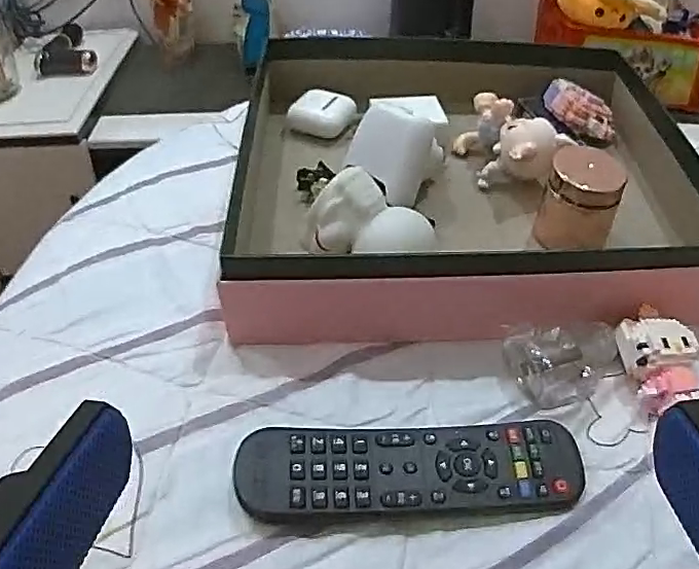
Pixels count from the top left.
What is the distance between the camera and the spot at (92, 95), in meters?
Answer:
approximately 1.017 m
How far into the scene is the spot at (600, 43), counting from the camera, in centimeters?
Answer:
approximately 98.8 cm
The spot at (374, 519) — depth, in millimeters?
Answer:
approximately 253 mm
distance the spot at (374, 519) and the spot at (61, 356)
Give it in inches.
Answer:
approximately 7.0 in
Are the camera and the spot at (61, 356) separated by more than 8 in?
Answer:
yes
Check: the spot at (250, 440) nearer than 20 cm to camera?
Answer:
no
